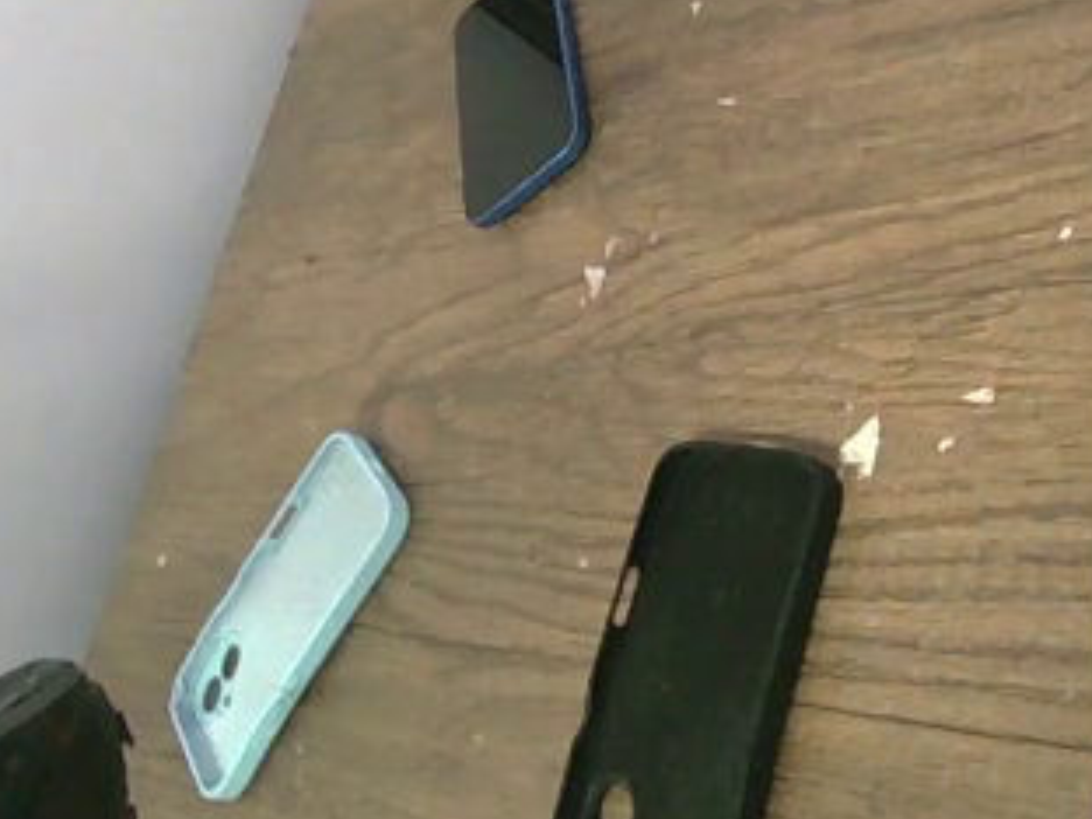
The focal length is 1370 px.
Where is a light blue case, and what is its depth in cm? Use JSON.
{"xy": [285, 610], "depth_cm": 59.1}
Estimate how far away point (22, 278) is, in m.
0.78
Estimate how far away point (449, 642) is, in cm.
51.4
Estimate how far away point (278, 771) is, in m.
0.56
